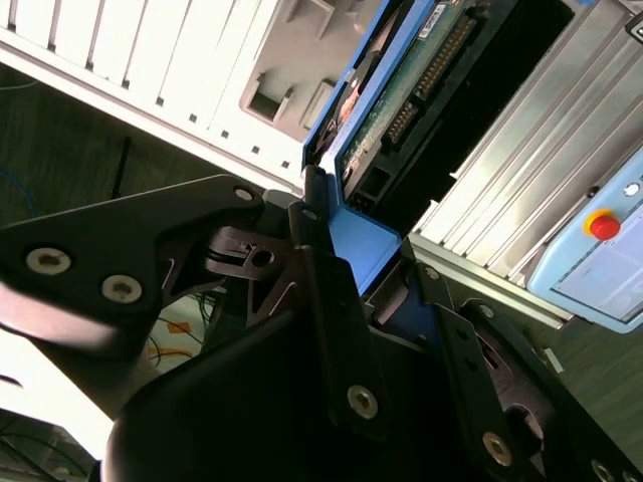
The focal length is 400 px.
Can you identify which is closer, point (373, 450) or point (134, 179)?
point (373, 450)

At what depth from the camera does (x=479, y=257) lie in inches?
21.93

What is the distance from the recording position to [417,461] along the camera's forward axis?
0.229 ft

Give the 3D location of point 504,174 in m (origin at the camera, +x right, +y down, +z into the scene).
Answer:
(0.229, -0.081, 0.493)

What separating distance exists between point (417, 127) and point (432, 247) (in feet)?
1.465

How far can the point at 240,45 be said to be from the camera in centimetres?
42.0

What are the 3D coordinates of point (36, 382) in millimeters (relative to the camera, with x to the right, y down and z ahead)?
(-50, 25, 69)

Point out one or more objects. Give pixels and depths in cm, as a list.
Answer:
- red button (603,226): 46.0 cm

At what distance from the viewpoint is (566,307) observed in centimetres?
56.3

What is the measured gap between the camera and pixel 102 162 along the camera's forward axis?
1.348 meters

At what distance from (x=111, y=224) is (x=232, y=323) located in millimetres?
1186

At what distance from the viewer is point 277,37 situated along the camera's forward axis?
0.405m

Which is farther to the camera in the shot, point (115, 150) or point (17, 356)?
point (115, 150)

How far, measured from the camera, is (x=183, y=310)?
1.484 m

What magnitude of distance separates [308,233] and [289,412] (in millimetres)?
53

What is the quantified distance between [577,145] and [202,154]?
451 mm

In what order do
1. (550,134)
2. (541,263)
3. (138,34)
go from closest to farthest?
(138,34), (550,134), (541,263)

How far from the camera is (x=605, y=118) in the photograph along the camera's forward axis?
1.501 ft
